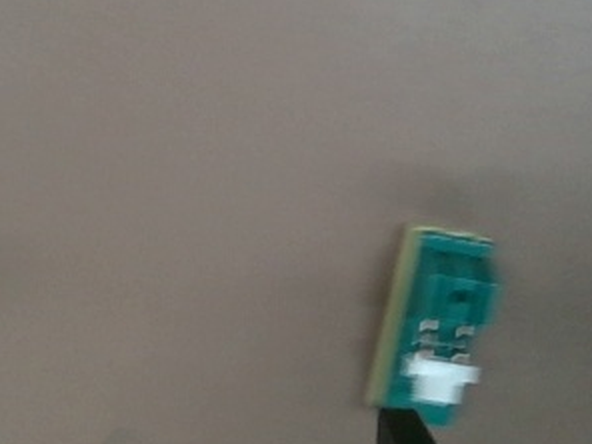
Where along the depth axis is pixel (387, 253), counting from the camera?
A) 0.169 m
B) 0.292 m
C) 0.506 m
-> C
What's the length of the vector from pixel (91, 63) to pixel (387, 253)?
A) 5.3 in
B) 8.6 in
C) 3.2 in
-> B
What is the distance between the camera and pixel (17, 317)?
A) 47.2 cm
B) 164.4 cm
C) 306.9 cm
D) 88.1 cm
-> A
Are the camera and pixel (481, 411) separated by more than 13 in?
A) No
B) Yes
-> B
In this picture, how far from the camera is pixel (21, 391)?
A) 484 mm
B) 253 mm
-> A
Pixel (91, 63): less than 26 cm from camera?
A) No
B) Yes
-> A
